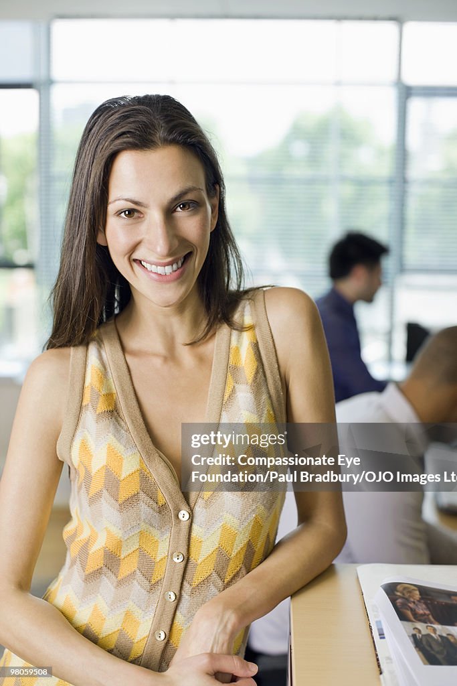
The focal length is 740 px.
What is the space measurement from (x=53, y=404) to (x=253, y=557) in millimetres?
360

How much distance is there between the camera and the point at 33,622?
1012 mm

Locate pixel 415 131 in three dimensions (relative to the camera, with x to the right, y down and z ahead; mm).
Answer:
(1061, -1200, 4203)

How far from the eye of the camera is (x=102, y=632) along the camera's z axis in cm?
106

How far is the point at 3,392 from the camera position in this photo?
4.11m

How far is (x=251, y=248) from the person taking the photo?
4344 millimetres

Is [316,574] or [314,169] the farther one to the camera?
[314,169]

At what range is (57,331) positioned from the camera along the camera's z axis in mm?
1119

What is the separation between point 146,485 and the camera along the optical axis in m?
1.04

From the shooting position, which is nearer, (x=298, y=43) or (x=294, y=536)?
(x=294, y=536)

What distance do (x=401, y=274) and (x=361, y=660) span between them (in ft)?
12.0

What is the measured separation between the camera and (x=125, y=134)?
1032 millimetres

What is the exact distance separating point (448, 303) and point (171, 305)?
3517 millimetres

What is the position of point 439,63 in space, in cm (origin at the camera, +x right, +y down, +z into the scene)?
(118, -156, 413)

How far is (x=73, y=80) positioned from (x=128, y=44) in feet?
1.23

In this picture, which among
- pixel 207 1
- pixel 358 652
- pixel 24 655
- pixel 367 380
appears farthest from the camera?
pixel 207 1

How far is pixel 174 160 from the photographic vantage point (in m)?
1.04

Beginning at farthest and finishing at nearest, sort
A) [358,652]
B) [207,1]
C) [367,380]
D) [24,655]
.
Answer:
[207,1], [367,380], [24,655], [358,652]

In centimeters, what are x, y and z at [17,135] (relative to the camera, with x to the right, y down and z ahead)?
(-123, -120, 430)

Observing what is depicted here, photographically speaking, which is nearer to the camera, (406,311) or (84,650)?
(84,650)

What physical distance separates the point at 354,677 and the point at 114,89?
396 centimetres

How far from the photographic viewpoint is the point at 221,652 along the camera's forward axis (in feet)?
3.08

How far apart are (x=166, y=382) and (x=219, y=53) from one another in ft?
11.3
